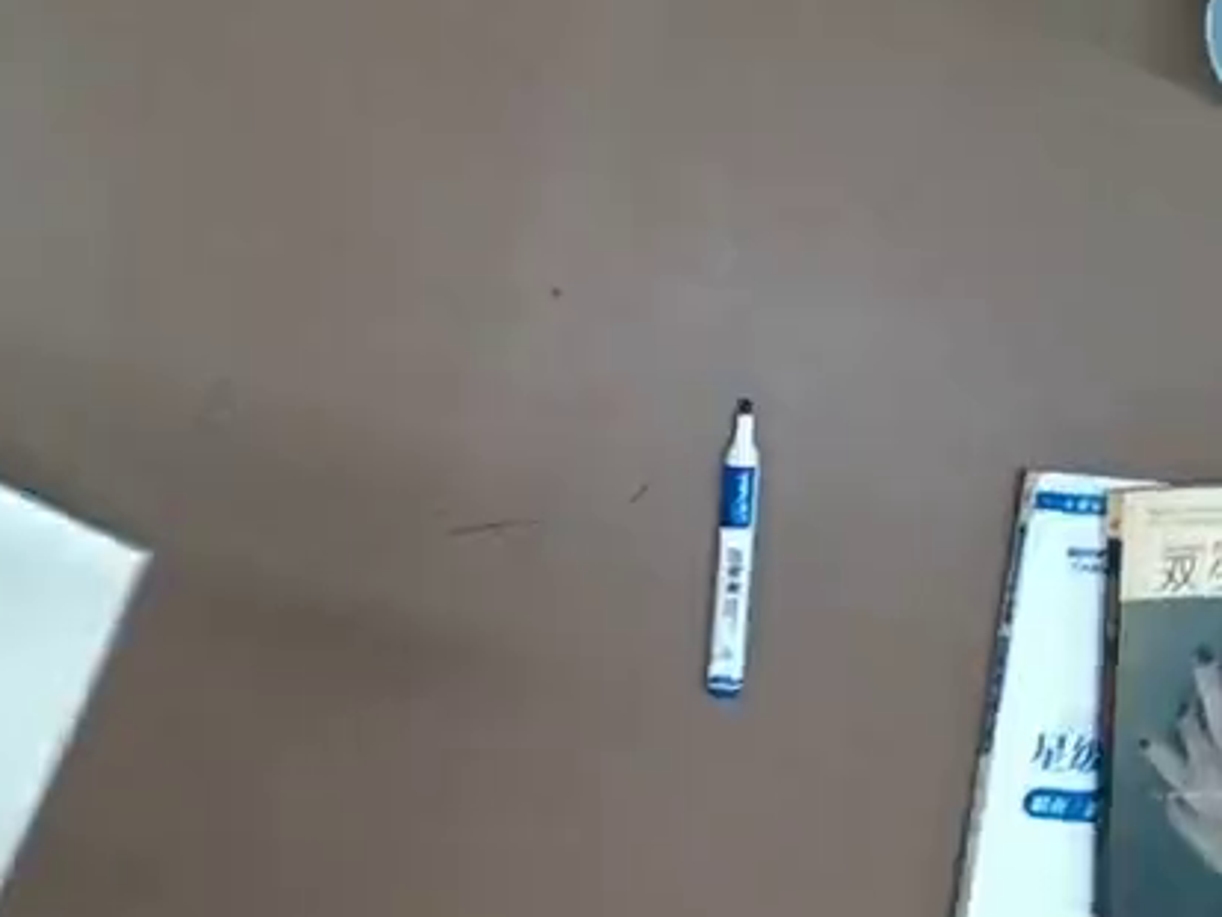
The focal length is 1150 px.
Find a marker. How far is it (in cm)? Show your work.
Position in the image: (744, 454)
Edges: (724, 697), (747, 402)
Apparent size = √((747 − 724)² + (697 − 402)²) = 296 px
Actual size ≈ 13.7 cm
Depth = focal length × actual size ÷ apparent size = 1150 × 13.7 ÷ 296 = 53.2 cm
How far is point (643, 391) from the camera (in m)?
0.522
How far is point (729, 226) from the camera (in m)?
0.513
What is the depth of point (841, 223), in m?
0.514
